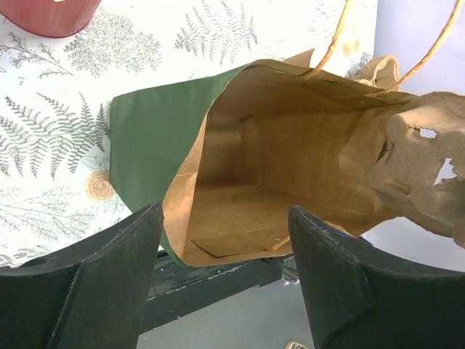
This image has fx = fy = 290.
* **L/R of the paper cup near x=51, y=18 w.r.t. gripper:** Left
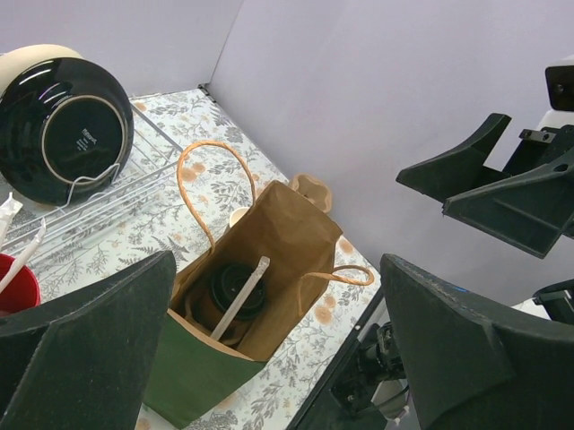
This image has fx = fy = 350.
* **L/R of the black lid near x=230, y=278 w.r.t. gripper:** Left
